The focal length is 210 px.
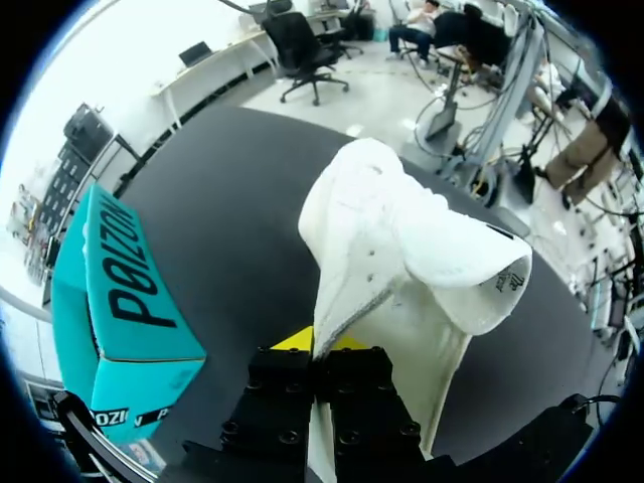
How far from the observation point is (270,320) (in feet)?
0.765

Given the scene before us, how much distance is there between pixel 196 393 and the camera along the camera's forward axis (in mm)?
204

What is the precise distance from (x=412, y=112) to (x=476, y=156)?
3.463 ft

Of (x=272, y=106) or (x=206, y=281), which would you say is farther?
(x=272, y=106)

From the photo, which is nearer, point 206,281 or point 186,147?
point 206,281

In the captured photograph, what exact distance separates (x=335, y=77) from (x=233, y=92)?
55.19 inches

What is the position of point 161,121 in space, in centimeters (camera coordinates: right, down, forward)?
(-204.3, -159.5, 174.9)

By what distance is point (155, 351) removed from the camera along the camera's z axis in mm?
148

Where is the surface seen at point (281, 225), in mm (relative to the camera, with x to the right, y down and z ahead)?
(-55, -28, 278)

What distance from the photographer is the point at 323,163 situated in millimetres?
310

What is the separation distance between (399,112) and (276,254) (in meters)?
1.832

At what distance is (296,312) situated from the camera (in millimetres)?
233

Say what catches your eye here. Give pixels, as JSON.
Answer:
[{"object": "shoe", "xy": [403, 252]}]

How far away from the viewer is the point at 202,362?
216 millimetres

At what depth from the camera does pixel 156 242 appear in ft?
1.024

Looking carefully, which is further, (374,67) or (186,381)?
(374,67)

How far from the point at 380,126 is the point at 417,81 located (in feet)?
4.019

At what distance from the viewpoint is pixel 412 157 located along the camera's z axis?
0.885m
